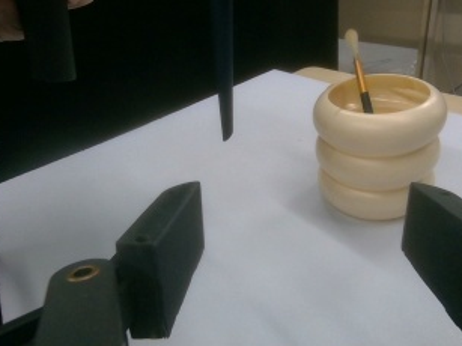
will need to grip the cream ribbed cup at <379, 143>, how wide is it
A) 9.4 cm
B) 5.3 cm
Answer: A
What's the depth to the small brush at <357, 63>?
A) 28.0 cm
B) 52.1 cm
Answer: A
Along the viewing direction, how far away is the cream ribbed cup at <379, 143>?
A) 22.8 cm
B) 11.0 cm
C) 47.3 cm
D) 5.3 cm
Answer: A
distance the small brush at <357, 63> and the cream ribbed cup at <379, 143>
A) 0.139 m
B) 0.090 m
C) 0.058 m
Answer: B
